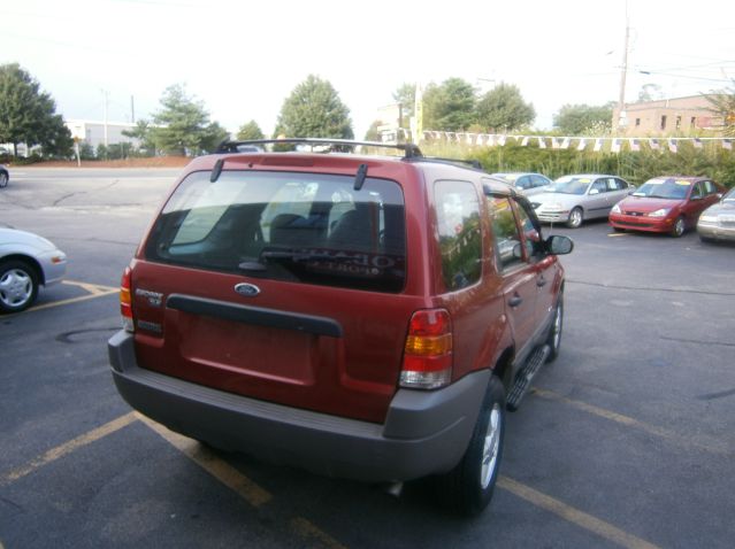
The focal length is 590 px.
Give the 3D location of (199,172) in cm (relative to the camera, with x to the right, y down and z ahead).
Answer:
(-89, -54, 314)

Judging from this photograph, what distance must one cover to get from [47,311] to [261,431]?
5227 mm

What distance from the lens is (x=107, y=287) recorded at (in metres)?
8.04

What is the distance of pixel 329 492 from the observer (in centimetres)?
324

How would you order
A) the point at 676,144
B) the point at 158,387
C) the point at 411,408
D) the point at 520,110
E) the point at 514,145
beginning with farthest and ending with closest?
the point at 520,110, the point at 514,145, the point at 676,144, the point at 158,387, the point at 411,408

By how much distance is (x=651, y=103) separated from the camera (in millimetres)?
76380

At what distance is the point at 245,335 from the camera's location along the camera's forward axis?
2737mm

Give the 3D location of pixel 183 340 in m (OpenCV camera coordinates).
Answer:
(-0.90, 0.32, 2.90)

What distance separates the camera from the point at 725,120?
24464mm

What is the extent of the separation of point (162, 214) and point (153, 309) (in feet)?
1.74

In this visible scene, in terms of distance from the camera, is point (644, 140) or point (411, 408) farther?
point (644, 140)

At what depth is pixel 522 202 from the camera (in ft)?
14.5

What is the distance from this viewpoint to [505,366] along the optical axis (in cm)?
336

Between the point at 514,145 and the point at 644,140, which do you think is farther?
the point at 514,145

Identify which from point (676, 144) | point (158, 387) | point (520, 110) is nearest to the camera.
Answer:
point (158, 387)

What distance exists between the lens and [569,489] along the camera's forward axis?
3346mm

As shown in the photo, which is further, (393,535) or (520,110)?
(520,110)

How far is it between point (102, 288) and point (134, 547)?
19.3 feet

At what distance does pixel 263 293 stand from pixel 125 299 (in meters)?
0.93

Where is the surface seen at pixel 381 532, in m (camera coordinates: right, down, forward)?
(0.07, 1.26, 2.89)

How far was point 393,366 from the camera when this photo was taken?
2514mm

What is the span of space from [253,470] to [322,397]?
1.15m

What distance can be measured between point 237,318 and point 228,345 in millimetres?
159
